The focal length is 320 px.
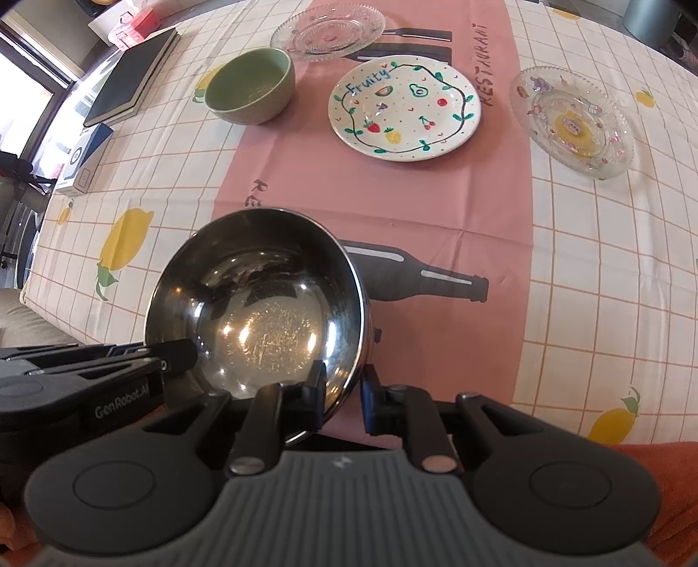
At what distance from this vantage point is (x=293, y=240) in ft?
0.52

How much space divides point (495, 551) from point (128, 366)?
124mm

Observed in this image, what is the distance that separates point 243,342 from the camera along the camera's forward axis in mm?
168

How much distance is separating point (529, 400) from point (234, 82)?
41.5cm

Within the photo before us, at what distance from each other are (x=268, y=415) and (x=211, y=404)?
0.02 m

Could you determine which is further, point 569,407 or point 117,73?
point 117,73

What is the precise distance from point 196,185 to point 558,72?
42.1 cm

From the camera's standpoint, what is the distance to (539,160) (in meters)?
0.24

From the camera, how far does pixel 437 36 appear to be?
0.29m

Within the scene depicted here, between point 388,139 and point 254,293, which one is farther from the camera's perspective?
point 388,139

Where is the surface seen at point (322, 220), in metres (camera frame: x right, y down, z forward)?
(-0.019, -0.061, 0.272)

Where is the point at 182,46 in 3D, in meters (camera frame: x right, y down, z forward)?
(-0.286, -0.437, 0.400)

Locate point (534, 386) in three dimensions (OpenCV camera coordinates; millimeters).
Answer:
(145, 71, 214)

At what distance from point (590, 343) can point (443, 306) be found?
0.436 feet

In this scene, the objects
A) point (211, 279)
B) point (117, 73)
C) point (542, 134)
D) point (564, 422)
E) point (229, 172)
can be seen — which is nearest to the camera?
point (211, 279)

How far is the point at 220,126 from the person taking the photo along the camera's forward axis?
1.062 feet

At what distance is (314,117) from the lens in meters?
0.30

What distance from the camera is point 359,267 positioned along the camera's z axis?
25.9 cm

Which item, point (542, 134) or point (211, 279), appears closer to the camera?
point (211, 279)

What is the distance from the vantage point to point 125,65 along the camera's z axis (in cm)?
39.5

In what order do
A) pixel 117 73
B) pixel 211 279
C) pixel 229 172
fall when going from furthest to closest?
pixel 117 73
pixel 229 172
pixel 211 279

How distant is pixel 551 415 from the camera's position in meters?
0.21

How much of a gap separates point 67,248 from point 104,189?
108 mm
